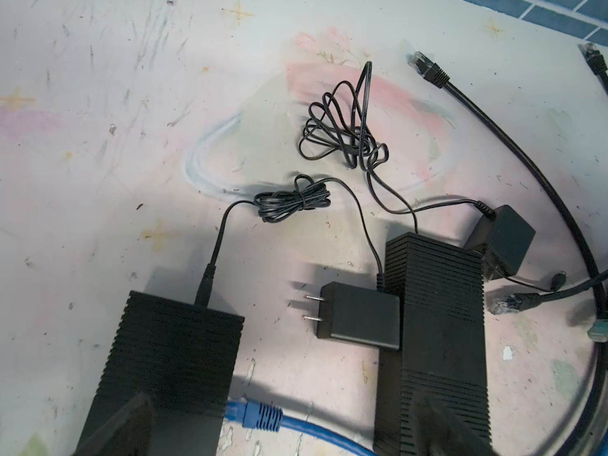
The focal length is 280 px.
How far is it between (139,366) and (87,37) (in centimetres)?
24.5

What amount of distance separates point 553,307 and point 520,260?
0.241ft

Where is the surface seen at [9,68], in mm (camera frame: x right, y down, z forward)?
(-217, -110, 191)

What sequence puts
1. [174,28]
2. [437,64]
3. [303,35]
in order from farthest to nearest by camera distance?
[437,64] → [303,35] → [174,28]

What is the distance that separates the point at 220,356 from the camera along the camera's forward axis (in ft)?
0.485

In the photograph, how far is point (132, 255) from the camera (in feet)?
0.575

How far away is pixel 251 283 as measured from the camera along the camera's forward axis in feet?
0.633

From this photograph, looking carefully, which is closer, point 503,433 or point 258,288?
point 258,288

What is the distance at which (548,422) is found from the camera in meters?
0.231

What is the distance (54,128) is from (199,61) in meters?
0.124

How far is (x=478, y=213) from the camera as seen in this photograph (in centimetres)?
28.1

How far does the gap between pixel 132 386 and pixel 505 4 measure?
1.994ft

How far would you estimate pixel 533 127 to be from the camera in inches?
13.83

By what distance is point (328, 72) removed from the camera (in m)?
0.285

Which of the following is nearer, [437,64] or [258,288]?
[258,288]

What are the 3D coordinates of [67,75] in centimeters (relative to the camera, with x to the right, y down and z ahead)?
(-18.1, -10.9, 20.3)

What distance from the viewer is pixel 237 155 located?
224 mm
